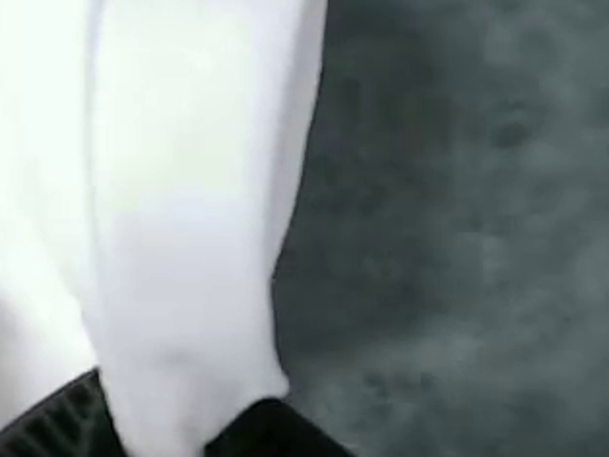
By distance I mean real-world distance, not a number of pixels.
Input: How far from the spot at pixel [371, 310] is the spot at pixel [196, 454]?
Output: 3.2 centimeters.
Input: Estimate depth: the spot at pixel [196, 454].
Output: 11.9 centimeters.
Input: Please tell me whether the spot at pixel [328, 6] or the spot at pixel [534, 372] is farther from the camera.
Output: The spot at pixel [534, 372].
Input: From where this photo was taken, how far away is the spot at pixel [419, 231]?
Output: 12.2 centimeters.
Input: Report the depth value at the spot at pixel [371, 310].
Output: 12.7 centimeters.
Input: If you measured straight from the spot at pixel [392, 258] to the spot at pixel [371, 438] with a ruler, what would you get?
Output: 3.1 centimeters.
Input: I want to know how far the spot at pixel [534, 372] is from the spot at pixel [419, 231].
Output: 2.9 centimeters.
